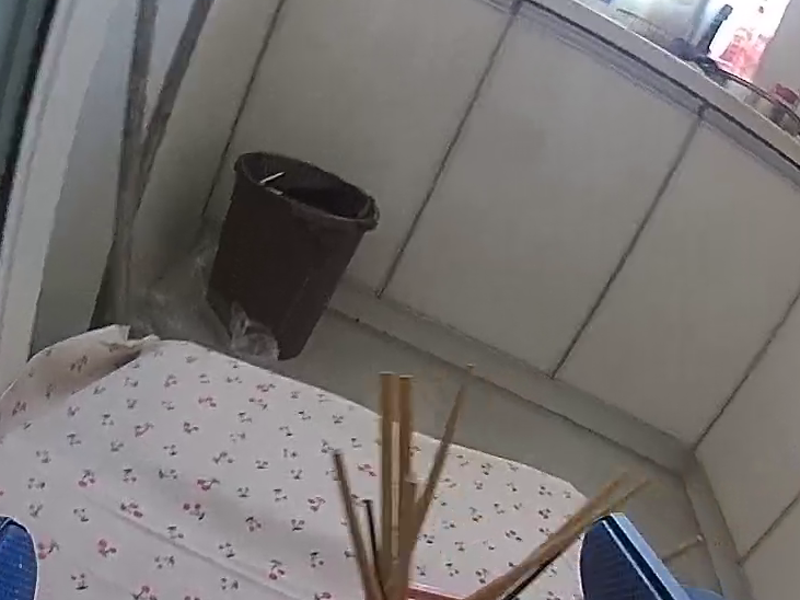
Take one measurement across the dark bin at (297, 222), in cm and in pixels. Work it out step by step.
True size ~ 21.5 cm
Edges: (225, 217), (337, 283)
Apparent size = sqrt((337 - 225)**2 + (283 - 217)**2) = 130 px
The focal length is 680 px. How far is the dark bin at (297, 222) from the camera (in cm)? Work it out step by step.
Depth = focal length * true size / apparent size = 680 * 21.5 / 130 = 112.5 cm
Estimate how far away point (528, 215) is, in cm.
122.8
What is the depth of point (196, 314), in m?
1.063
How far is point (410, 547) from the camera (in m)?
0.347
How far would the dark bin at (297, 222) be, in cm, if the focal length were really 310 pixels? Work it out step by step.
Depth = focal length * true size / apparent size = 310 * 21.5 / 130 = 51.3 cm
